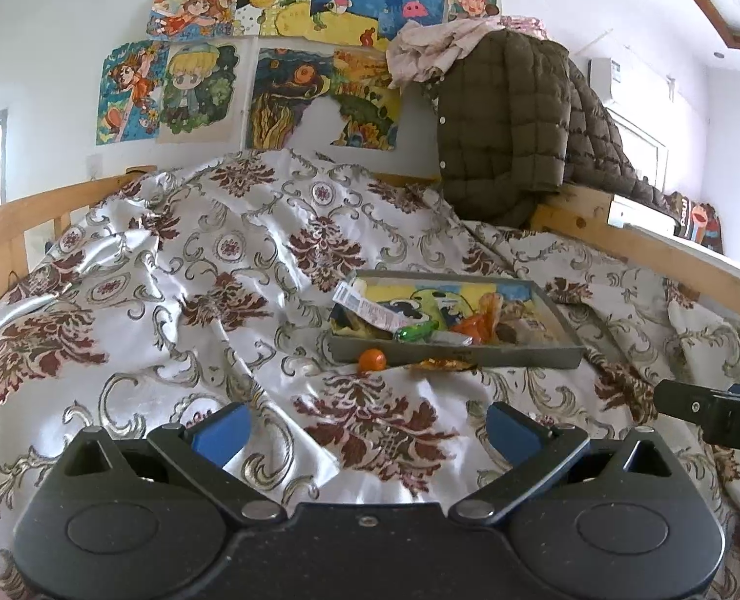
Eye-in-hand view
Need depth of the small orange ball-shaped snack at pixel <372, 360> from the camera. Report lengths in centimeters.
43.7 centimeters

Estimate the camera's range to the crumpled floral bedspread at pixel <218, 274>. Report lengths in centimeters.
59.3 centimeters

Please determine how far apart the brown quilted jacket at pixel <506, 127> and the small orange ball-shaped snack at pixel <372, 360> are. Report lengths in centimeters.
78.7 centimeters

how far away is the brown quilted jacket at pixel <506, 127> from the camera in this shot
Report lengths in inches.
34.2 inches

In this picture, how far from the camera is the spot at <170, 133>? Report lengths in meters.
1.010 meters

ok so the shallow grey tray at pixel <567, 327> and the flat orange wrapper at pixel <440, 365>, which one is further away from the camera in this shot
the shallow grey tray

